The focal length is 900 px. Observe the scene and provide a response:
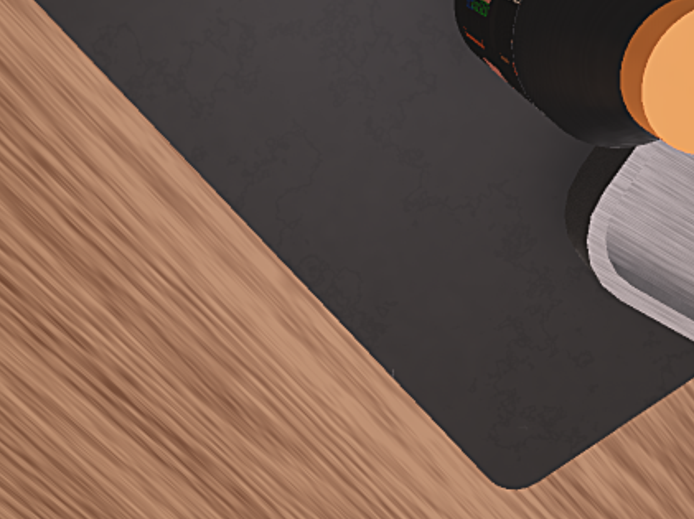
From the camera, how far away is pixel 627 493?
41.6cm

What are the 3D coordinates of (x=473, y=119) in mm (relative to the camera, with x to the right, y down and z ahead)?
(48, -53, 349)

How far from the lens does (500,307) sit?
14.88 inches

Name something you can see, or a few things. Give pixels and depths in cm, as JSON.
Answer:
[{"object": "bottle", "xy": [625, 35], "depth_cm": 19.7}]

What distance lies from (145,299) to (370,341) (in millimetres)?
95

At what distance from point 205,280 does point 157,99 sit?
75 mm

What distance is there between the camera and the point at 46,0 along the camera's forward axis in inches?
12.79

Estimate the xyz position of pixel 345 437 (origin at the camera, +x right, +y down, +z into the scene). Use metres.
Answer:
(-0.001, 0.079, 0.398)

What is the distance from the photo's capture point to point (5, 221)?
1.160 ft

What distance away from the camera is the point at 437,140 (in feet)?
1.151

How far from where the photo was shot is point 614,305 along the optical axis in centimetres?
38.0

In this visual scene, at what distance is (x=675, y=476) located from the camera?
41.4 cm

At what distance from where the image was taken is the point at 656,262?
1.217 feet
